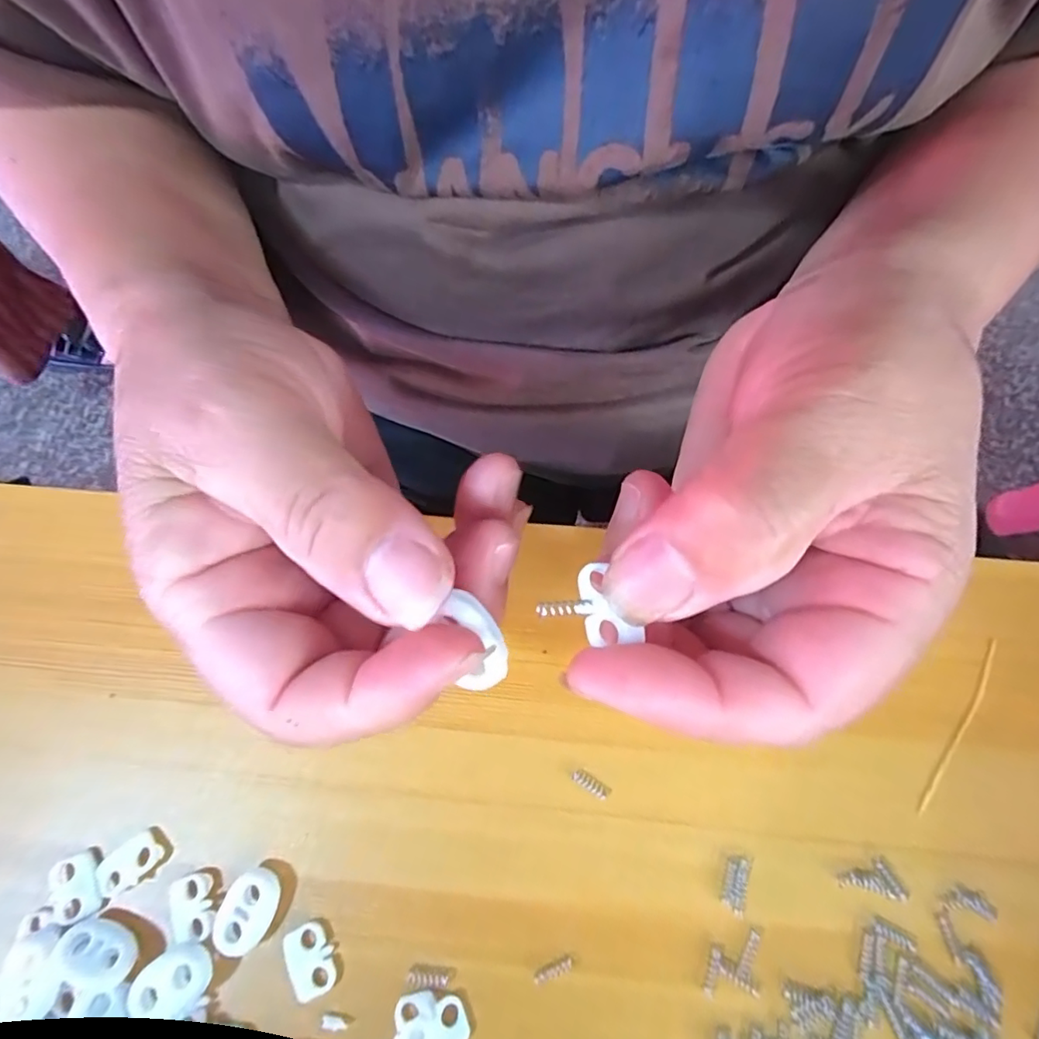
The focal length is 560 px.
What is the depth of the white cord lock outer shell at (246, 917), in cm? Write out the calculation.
Edge pixels: (269, 868), (224, 957)
Physical span ≈ 2.9 cm
Apparent span = sqrt((269 - 224)^2 + (957 - 868)^2) = 100 px
Distance from the camera = focal length * physical span / apparent span = 560 * 2.9 / 100 = 16.2 cm
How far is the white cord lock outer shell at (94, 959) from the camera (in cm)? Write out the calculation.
Edge pixels: (50, 957), (137, 957)
Physical span ≈ 2.5 cm
Apparent span = 137 - 50 = 87 px
Distance from the camera = focal length * physical span / apparent span = 560 * 2.5 / 87 = 16.1 cm
